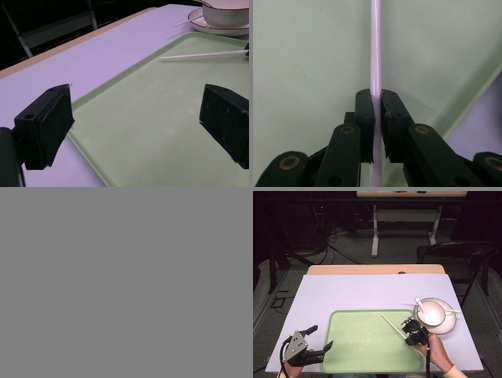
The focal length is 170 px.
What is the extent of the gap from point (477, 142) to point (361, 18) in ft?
0.38

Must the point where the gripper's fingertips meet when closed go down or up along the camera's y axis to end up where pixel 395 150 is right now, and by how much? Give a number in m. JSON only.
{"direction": "down", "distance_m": 0.018}

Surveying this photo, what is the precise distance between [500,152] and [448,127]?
0.04 m

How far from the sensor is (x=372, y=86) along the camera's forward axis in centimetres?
10.0

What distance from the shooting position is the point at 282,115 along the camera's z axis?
11.2 centimetres

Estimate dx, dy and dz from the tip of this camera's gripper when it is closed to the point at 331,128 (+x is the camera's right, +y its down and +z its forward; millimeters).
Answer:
(-29, 16, 1)

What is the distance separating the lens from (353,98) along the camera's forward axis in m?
0.12

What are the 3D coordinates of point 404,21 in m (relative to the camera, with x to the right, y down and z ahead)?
(0.018, -0.048, 0.116)

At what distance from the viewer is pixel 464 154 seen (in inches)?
4.72

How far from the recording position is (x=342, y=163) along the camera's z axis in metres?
0.05

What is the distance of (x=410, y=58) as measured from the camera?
0.12 metres

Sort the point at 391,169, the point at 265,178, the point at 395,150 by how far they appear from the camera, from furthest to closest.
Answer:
the point at 391,169, the point at 395,150, the point at 265,178

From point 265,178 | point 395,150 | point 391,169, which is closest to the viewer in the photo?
point 265,178

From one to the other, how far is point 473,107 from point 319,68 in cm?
10.8

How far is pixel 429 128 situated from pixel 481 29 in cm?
8.5

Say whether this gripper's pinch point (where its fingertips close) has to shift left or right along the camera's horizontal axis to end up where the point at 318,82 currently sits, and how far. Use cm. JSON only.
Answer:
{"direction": "left", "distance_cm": 3.8}

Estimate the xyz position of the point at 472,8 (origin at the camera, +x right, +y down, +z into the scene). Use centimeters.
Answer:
(6.2, -5.6, 11.8)

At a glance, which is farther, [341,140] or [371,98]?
[371,98]

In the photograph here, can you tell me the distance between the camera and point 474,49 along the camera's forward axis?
0.387 feet

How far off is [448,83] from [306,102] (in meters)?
0.10

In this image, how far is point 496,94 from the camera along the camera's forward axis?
4.76 inches

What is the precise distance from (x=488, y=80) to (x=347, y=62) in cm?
8.8

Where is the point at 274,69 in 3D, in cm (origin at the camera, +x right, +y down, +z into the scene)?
(-7.3, -1.7, 11.2)

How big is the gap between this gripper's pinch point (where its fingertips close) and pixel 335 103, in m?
0.03

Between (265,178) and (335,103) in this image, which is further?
(335,103)

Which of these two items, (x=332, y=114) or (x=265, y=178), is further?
(x=332, y=114)

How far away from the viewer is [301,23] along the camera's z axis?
113 mm
